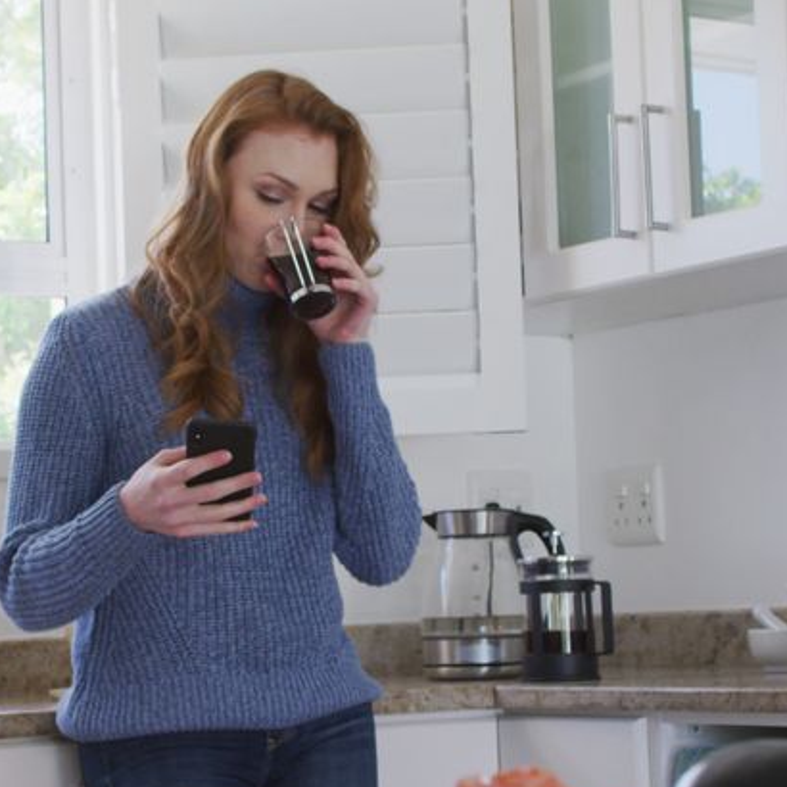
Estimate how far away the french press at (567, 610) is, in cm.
287.1
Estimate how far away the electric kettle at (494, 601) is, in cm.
311.7
